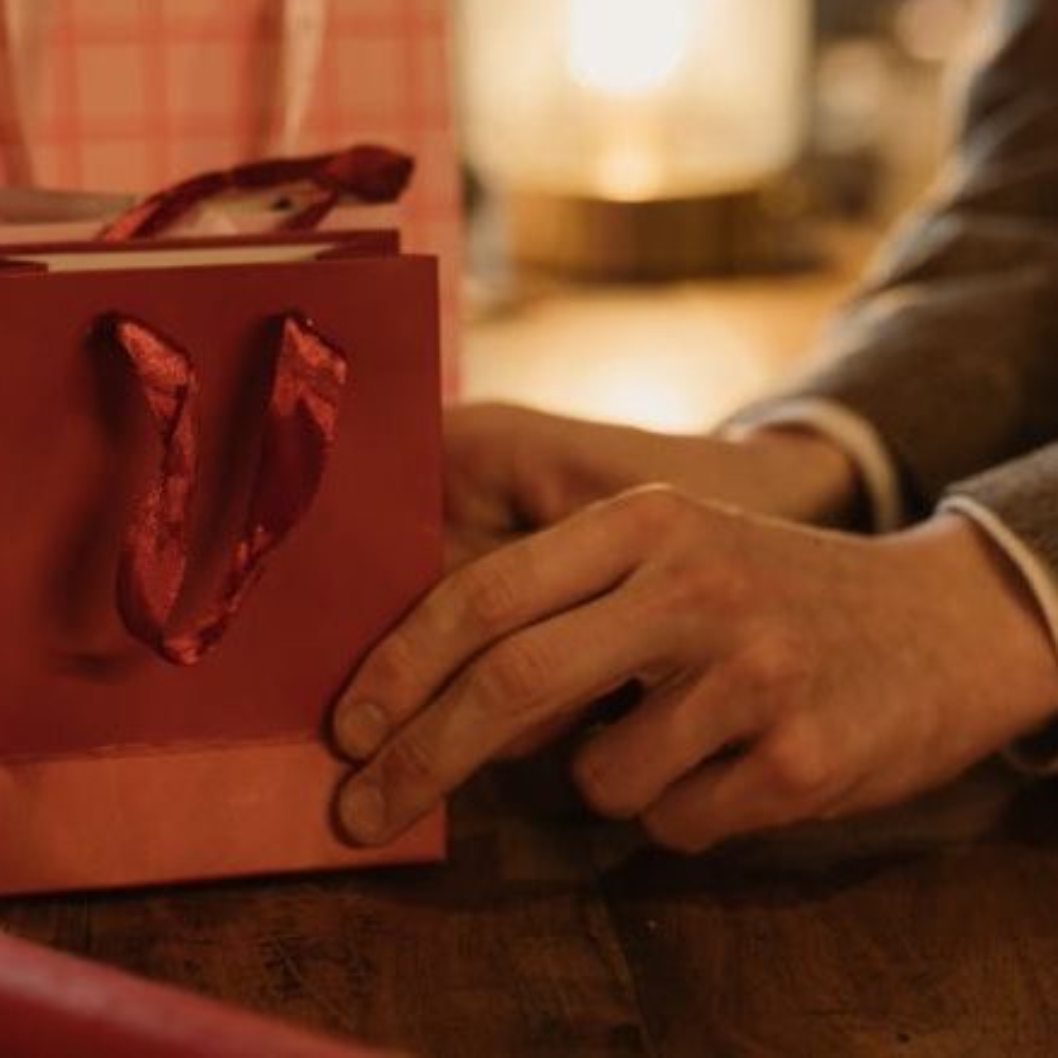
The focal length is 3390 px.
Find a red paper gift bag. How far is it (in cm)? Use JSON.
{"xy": [170, 547], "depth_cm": 81.0}
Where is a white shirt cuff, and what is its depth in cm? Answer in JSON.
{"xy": [844, 440], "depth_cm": 104.8}
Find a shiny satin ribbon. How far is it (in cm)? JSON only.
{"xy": [179, 479], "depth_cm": 80.9}
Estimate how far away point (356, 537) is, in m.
0.831
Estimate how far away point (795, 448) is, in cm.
104.3
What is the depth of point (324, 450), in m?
0.817
